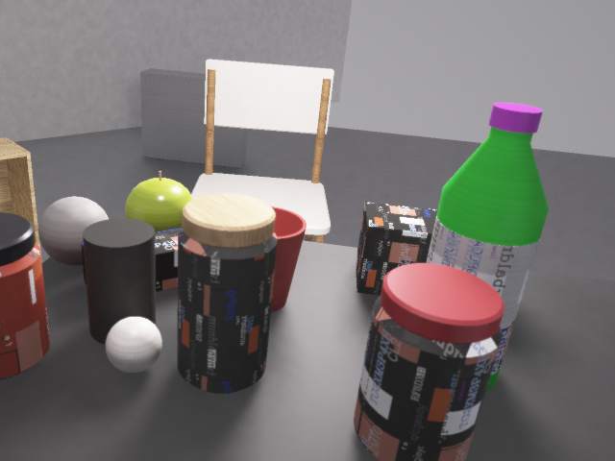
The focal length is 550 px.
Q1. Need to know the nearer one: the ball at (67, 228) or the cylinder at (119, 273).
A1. cylinder

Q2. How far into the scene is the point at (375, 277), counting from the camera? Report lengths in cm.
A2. 52.4

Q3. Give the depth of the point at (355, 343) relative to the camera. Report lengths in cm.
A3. 45.5

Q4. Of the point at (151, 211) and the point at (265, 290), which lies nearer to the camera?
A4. point at (265, 290)

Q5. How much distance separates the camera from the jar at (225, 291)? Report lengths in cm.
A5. 34.0

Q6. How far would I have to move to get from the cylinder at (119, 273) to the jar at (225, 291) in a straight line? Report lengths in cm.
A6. 9.8

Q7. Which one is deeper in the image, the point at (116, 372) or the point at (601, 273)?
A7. point at (601, 273)

